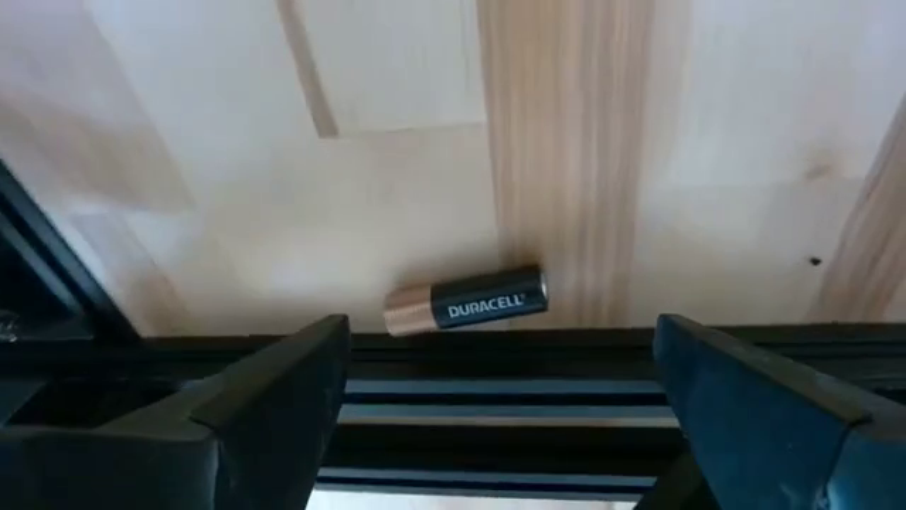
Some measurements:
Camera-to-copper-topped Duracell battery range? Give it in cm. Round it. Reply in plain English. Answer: The copper-topped Duracell battery lies at roughly 13 centimeters from the camera.
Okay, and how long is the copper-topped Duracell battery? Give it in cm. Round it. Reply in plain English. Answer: The span of the copper-topped Duracell battery along its longest direction is 5 centimeters.
